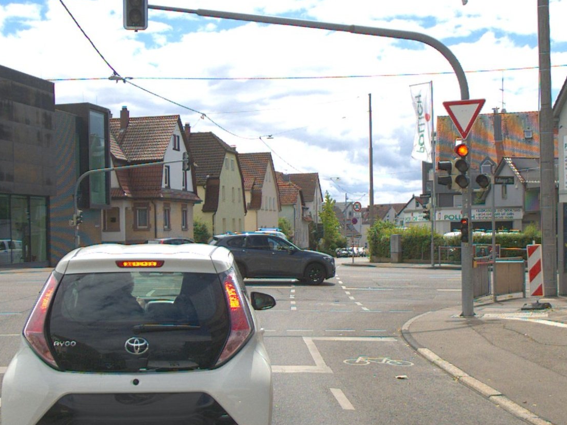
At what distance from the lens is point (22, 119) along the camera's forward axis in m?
44.0

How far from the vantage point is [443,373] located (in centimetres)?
987

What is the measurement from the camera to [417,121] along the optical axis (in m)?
53.9

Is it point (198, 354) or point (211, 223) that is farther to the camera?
point (211, 223)

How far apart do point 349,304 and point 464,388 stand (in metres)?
11.4

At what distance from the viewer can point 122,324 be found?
15.7ft

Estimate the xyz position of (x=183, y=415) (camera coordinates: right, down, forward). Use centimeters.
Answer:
(-56, 109, 463)

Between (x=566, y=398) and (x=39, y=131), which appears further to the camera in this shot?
(x=39, y=131)

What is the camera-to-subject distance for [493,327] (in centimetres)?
1360

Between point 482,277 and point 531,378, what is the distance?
11175 millimetres

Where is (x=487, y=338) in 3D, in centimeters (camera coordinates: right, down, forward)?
(301, 177, 1230)

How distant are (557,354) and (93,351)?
7408 millimetres

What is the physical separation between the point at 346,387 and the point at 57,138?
42174mm

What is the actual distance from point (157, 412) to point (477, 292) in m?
15.9

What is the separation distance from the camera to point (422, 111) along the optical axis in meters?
54.5

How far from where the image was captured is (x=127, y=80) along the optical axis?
30.7 meters

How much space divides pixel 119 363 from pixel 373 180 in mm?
53926

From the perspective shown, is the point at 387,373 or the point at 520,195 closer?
the point at 387,373

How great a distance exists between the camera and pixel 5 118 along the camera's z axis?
138 ft

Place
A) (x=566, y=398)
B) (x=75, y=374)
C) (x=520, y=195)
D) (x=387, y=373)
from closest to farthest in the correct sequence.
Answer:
(x=75, y=374), (x=566, y=398), (x=387, y=373), (x=520, y=195)

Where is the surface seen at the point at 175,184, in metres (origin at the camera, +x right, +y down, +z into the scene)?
(-8.44, -2.07, 65.09)

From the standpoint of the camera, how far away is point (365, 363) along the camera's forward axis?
10.5m

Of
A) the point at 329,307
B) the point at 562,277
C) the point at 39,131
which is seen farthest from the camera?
the point at 39,131
